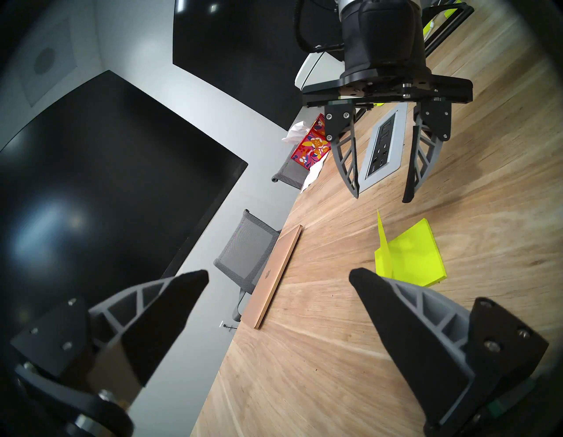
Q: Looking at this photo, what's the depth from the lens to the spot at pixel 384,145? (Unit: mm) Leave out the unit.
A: 423
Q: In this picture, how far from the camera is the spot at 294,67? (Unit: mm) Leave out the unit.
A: 1121
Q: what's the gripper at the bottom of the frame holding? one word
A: Nothing
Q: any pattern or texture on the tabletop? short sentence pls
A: The tabletop has a light wood grain.
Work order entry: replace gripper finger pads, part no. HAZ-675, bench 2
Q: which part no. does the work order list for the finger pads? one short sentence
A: The part number listed is HAZ-675.
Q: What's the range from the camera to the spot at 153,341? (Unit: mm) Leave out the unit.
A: 68
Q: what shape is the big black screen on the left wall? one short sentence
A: It's a flat rectangle.
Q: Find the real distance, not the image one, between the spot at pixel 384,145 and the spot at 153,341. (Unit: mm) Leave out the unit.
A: 479
